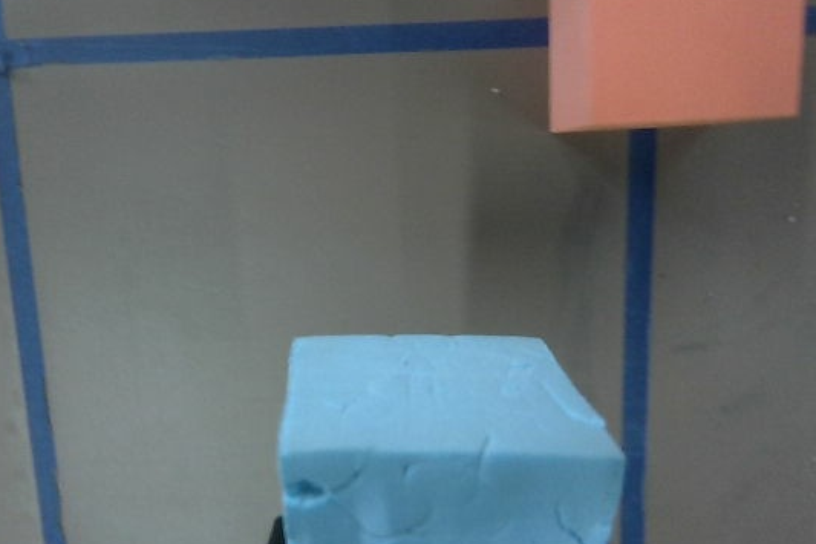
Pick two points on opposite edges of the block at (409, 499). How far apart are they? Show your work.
Real size ≈ 5.6 cm
Edge pixels: (283, 499), (617, 499)
Size in pixels = 617 - 283 = 334 px
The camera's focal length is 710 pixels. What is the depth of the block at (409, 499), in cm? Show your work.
Distance = focal length · real size / size in pixels = 710 · 5.6 / 334 = 11.9 cm
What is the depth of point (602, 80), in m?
0.203
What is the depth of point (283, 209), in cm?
27.4
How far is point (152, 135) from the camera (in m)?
0.271
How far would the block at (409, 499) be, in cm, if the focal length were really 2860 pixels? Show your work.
Distance = focal length · real size / size in pixels = 2860 · 5.6 / 334 = 48.0 cm
